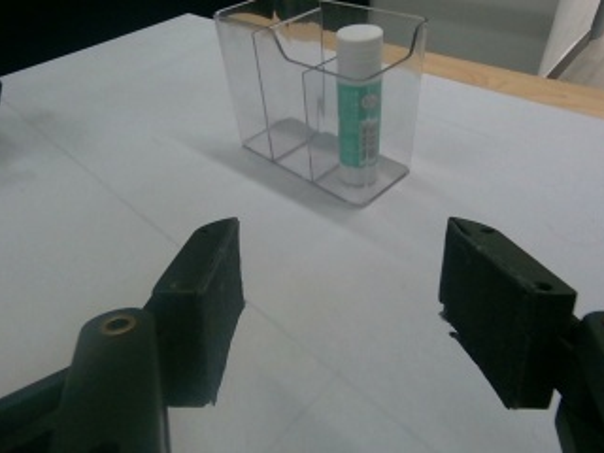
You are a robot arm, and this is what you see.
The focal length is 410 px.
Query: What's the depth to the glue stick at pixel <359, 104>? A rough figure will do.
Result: Close to 0.22 m.
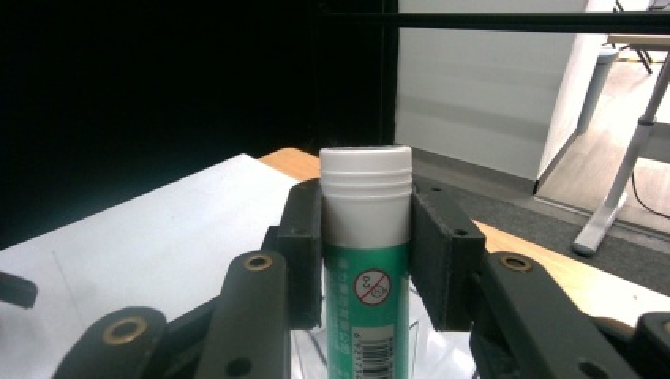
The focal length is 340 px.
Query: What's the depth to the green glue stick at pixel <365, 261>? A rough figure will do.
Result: Close to 0.09 m.
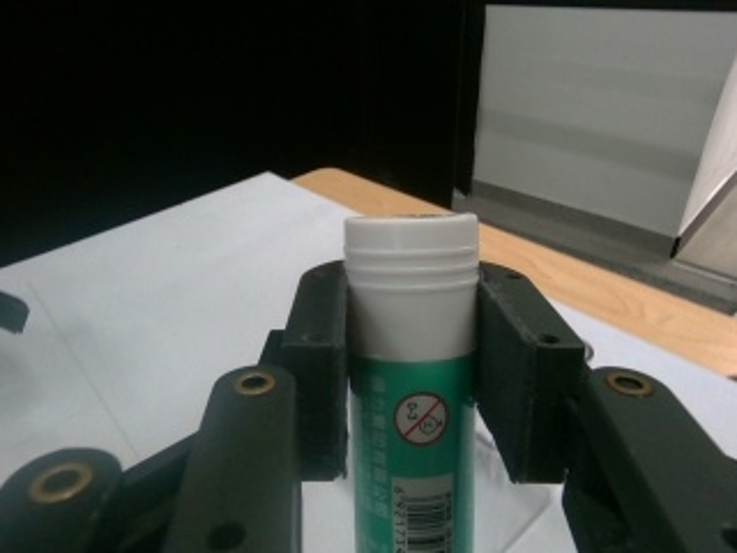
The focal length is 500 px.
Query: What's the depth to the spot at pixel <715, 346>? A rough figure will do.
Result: Close to 0.37 m.
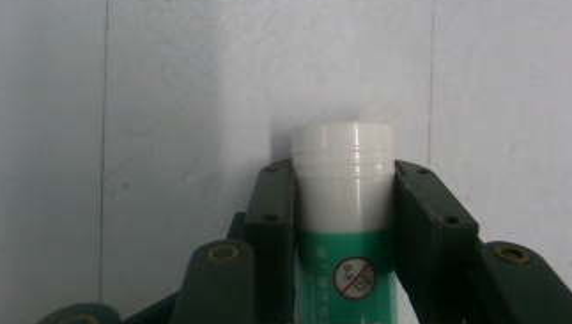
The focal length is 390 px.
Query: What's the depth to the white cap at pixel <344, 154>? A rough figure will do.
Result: Close to 0.09 m.
